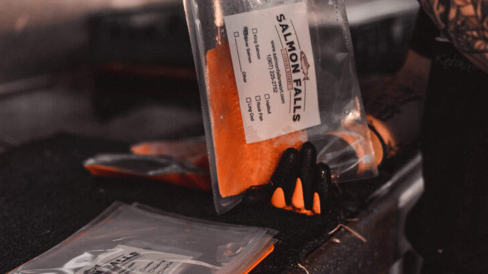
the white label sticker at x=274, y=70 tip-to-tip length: 15.1 cm.
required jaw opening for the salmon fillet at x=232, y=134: 10.9 cm.
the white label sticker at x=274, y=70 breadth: 9.4 cm.
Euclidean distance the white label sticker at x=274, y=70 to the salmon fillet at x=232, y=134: 9.3 cm.
